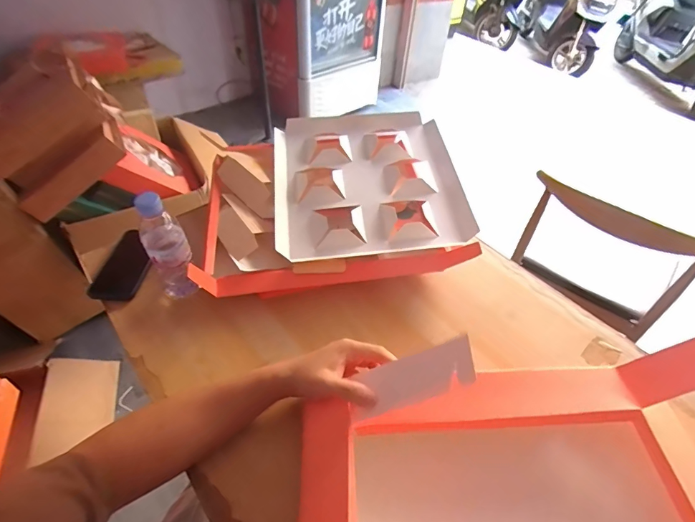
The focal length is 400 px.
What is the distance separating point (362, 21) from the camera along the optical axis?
250.9 centimetres

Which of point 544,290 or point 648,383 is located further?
point 544,290

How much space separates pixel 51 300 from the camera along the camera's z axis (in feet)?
4.217

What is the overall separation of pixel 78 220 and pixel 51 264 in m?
0.169

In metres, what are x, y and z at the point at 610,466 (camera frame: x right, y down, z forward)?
(0.295, 0.230, 0.453)

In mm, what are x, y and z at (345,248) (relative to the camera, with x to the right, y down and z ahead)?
(-3, -21, 668)

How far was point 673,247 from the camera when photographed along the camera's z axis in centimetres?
89.6

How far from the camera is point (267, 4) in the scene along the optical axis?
2.276 metres

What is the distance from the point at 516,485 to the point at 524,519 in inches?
1.33

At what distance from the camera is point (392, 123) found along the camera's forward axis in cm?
88.5

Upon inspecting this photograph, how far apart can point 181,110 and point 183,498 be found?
2501 mm

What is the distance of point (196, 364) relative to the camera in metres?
0.567

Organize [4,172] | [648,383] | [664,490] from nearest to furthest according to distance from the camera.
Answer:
[664,490] < [648,383] < [4,172]

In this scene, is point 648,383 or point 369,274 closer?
point 648,383

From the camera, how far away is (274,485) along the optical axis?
458 mm

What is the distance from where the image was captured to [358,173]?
0.787 metres

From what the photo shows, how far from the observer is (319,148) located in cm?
81.8

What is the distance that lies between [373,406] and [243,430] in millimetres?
175

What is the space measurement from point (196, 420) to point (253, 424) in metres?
0.072

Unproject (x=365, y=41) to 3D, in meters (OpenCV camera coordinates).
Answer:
(0.111, -1.394, 2.561)

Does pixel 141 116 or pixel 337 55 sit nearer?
pixel 141 116

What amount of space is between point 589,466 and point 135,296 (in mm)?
669

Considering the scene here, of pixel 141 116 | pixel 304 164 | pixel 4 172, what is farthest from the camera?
pixel 141 116
